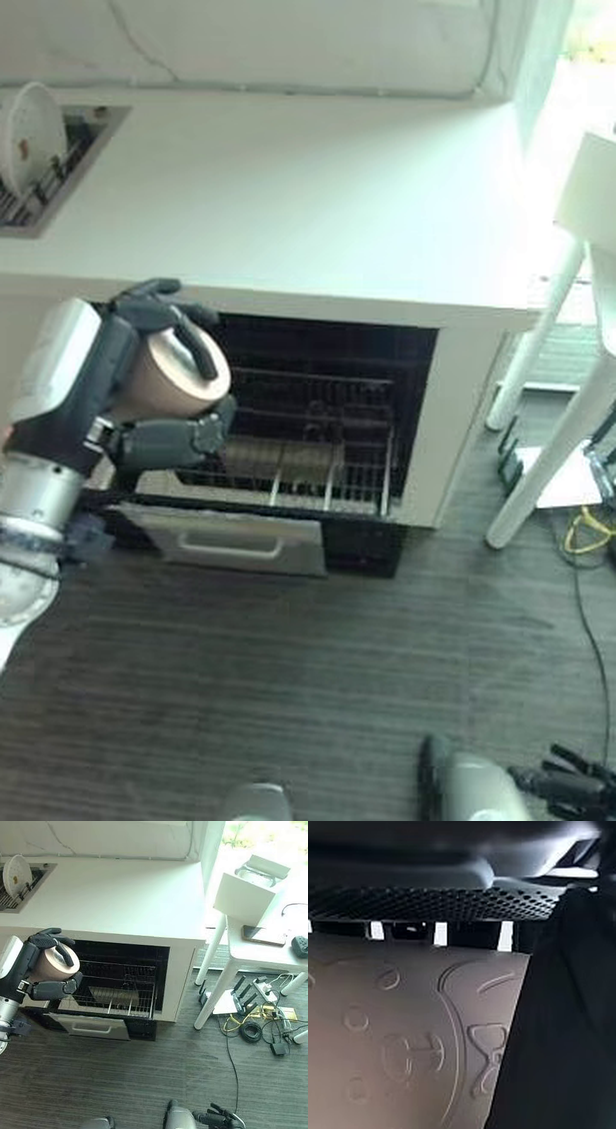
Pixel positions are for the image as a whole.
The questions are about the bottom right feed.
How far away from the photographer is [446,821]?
0.057 meters

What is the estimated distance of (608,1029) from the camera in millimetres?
68

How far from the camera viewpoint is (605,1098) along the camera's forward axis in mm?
72

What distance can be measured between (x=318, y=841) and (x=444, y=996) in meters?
0.051

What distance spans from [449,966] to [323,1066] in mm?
37

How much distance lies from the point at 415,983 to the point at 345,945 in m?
0.018

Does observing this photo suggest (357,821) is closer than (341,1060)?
Yes

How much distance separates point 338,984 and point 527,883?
0.156 ft

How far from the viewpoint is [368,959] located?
99 millimetres

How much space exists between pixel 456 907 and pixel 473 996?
30 mm

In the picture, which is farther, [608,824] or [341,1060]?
[341,1060]

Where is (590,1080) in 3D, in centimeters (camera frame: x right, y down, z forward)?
(2.2, 1.8, 7.2)

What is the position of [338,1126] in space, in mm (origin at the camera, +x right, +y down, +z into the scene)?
(-28, 34, 94)

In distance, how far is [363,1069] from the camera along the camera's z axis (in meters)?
0.096

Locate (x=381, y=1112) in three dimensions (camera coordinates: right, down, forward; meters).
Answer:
(-0.018, 0.032, 0.097)

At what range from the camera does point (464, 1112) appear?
0.103 metres

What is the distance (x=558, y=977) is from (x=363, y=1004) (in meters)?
0.046

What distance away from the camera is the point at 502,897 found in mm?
83

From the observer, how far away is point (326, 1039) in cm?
9.4

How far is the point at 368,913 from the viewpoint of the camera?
82mm
